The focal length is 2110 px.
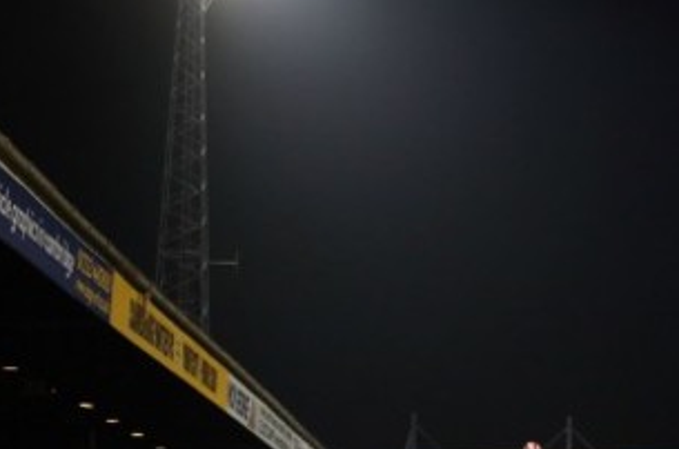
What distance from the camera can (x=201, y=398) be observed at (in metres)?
48.0

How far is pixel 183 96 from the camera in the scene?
57682 millimetres

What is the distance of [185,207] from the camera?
5933cm

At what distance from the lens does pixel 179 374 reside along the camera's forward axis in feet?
141

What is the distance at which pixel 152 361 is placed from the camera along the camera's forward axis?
41.6m

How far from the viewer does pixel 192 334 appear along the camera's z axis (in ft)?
144
